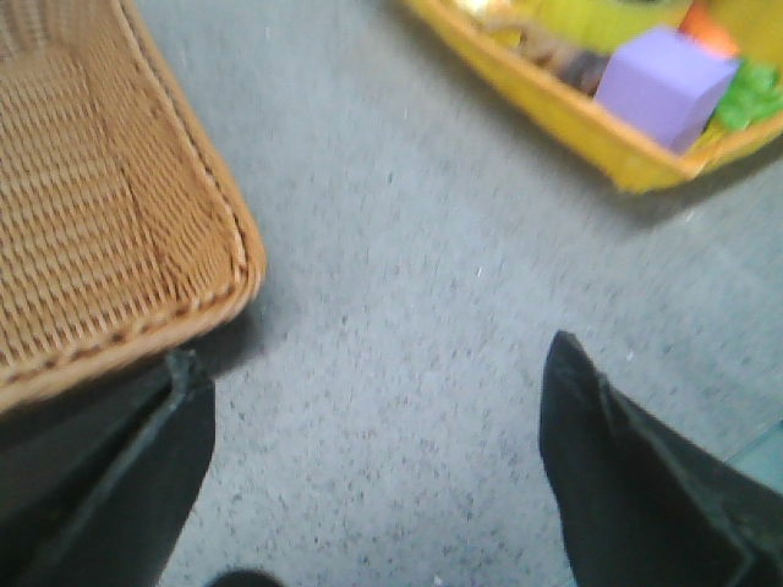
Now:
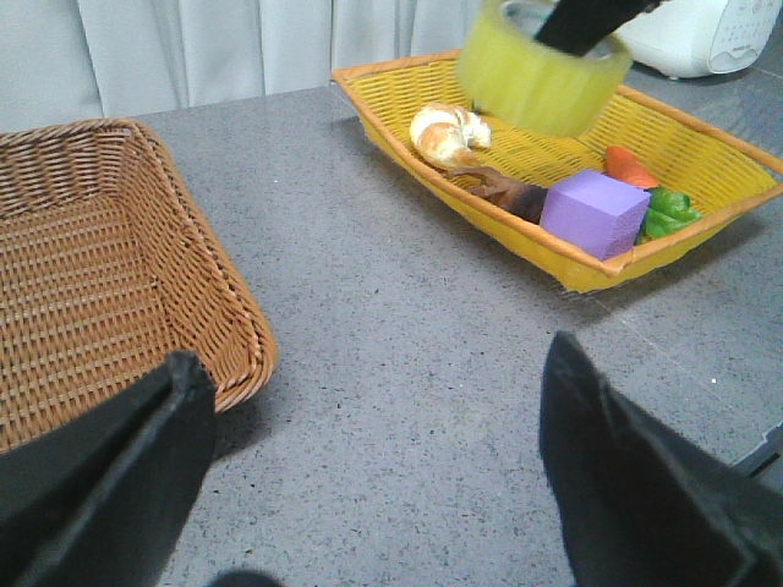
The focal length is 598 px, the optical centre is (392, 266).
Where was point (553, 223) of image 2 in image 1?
[612, 99]
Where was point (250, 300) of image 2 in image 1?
[232, 188]
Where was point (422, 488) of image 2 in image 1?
[443, 422]
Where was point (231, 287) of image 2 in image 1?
[209, 171]
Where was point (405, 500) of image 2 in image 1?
[422, 437]
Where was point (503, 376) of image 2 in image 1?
[540, 286]
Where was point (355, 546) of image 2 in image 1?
[363, 491]
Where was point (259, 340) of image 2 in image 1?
[244, 243]
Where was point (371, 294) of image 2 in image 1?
[383, 182]
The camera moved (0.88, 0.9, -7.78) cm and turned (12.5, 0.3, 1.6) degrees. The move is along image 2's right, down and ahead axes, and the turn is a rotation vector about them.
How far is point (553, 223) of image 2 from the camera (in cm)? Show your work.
In image 1: (612, 99)
Lens distortion: small
With the camera's turn undone = (612, 99) rotated by (-12.5, -0.3, -1.6) degrees = (598, 228)
Disparity in x = 598 - 553 = 45 px
Pixels from centre = 598 - 392 = 206 px
Depth = (focal length * move right - pixels from centre * move ahead) / disparity = (598 * 0.88 - 206 * (-7.78)) / 45 = (526.24 - (-1602.68)) / 45 = 2128.92 / 45 = 47.3 cm
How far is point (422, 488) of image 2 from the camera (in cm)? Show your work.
In image 1: (443, 422)
Lens distortion: small
With the camera's turn undone = (443, 422) rotated by (-12.5, -0.3, -1.6) degrees = (451, 571)
Disparity in y = 571 - 488 = 83 px
Pixels from centre = 571 - 266 = 305 px
Depth = (focal length * move down - pixels from centre * move ahead) / disparity = (598 * 0.9 - 305 * (-7.78)) / 83 = (538.2 - (-2372.9)) / 83 = 2911.1 / 83 = 35.1 cm
